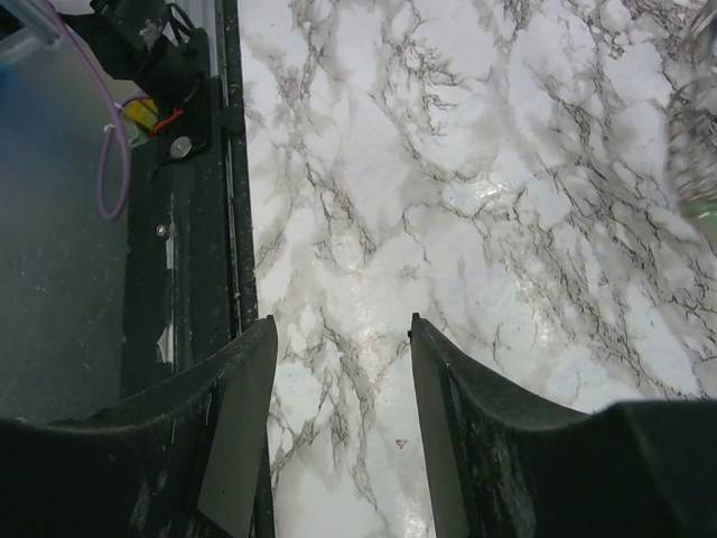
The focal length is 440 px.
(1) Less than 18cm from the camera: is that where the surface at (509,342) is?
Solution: nope
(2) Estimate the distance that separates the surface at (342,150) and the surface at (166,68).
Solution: about 22.9cm
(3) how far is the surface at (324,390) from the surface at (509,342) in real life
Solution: about 14.6cm
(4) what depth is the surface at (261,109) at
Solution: about 48.3cm
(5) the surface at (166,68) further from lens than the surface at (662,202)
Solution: yep
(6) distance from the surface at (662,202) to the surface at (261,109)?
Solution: about 39.0cm
